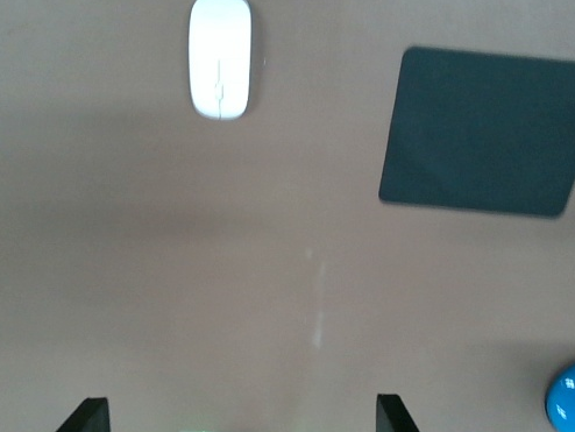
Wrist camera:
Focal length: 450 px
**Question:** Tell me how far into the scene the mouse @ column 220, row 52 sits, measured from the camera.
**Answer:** about 42.8cm

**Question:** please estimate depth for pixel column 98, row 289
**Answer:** about 54.0cm

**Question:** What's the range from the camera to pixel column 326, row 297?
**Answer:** about 54.3cm

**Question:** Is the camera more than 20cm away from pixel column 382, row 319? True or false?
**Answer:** true

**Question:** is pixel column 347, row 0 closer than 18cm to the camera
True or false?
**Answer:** false

